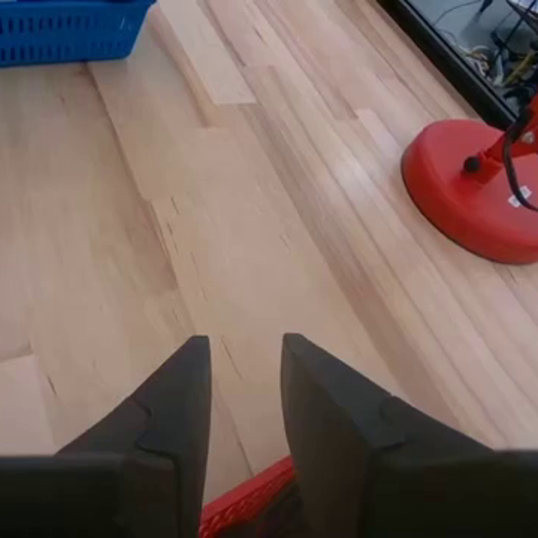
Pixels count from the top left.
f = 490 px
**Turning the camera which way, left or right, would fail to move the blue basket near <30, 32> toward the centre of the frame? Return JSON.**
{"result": "right"}

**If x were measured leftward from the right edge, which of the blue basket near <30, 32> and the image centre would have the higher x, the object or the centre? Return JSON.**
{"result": "the object"}

